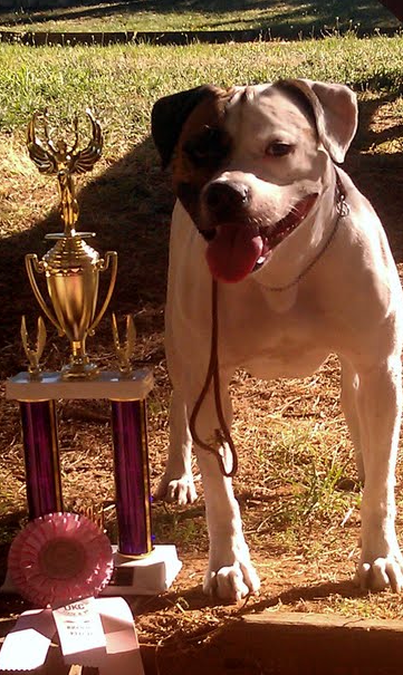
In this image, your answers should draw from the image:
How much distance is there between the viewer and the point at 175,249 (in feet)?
8.58

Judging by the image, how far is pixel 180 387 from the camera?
2.82m

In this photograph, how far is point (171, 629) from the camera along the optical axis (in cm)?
224

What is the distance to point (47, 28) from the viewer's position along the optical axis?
9906 mm

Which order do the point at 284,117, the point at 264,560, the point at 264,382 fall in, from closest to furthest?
1. the point at 284,117
2. the point at 264,560
3. the point at 264,382

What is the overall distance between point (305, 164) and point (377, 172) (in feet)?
11.9

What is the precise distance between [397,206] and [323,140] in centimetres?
329

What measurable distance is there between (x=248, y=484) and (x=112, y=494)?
1.25 ft

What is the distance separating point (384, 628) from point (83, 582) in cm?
61

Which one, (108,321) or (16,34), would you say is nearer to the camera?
(108,321)

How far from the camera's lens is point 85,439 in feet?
11.3

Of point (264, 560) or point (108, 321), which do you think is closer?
point (264, 560)

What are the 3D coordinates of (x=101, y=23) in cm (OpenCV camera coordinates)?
(-96, -299, 1041)

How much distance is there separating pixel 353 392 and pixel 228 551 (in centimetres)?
70

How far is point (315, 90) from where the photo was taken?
221 cm

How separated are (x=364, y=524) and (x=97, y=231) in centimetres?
298

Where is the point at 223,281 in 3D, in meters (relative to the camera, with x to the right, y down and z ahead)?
(0.04, -0.10, 2.05)

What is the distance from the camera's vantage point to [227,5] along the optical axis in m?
11.5

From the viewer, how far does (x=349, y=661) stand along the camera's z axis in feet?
7.25

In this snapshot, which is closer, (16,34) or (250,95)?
(250,95)

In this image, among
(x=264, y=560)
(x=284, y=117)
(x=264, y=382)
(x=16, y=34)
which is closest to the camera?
(x=284, y=117)

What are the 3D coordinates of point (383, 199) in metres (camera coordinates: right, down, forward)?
(0.89, -0.68, 5.39)

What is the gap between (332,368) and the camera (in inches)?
156
